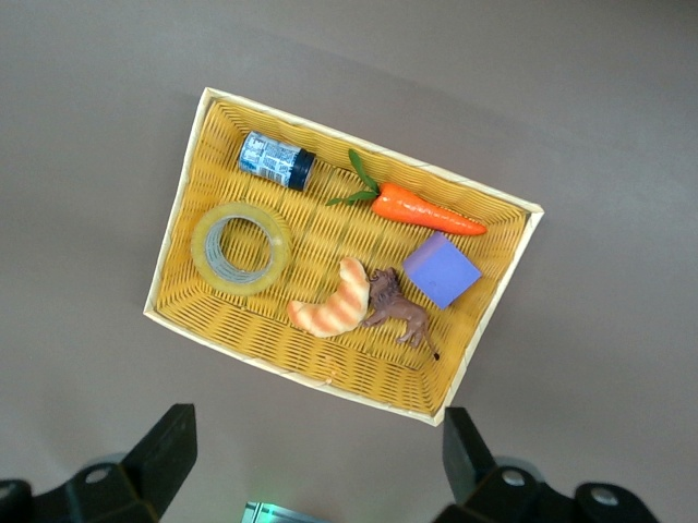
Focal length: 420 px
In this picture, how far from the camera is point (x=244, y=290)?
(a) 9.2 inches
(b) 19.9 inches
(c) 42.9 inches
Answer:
b
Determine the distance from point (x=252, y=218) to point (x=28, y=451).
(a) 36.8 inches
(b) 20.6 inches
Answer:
b
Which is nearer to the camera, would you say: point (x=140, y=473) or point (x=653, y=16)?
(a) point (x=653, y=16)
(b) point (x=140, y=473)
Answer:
b
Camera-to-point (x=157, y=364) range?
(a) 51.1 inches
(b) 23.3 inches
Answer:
b
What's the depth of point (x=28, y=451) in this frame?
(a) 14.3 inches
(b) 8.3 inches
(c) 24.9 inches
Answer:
c
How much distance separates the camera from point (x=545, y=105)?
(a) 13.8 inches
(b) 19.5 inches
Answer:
b
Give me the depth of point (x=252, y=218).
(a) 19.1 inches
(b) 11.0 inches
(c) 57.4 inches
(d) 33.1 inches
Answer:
a
